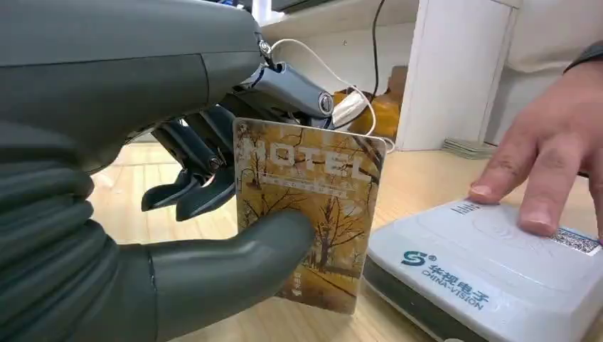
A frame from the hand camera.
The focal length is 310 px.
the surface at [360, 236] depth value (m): 0.13
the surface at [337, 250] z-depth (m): 0.14
